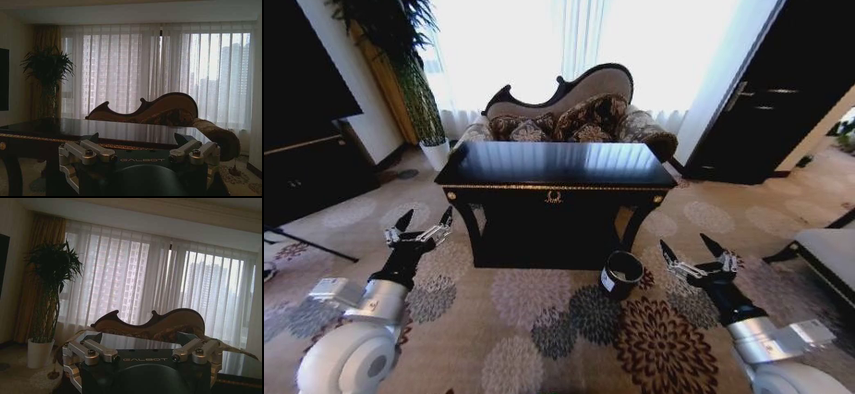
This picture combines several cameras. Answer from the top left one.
Input: what depth is the tabletop seen at 49,126 at
Answer in a sentence.
Output: From where the picture was taken, the tabletop seen at 49,126 is about 0.91m away.
Input: How far is the spot at pixel 224,166 from me, looking through this camera? Answer in a sentence.
Output: In this image, the depth of the spot at pixel 224,166 is roughly 2.29m.
Input: how much further is the spot at pixel 220,24 than the spot at pixel 251,161 from the cam
Answer in a sentence.
Output: Subtracting the depth of the spot at pixel 251,161 from that of the spot at pixel 220,24 gives 0.53m.
Input: From where this photo was taken, how far away is the spot at pixel 152,113? Answer in a sentence.
Output: In this image, the depth of the spot at pixel 152,113 is roughly 2.31m.
Input: Compute the depth of the spot at pixel 31,174 in camera coordinates. Answer in a sentence.
Output: The camera sees the spot at pixel 31,174 at a depth of 1.93m.
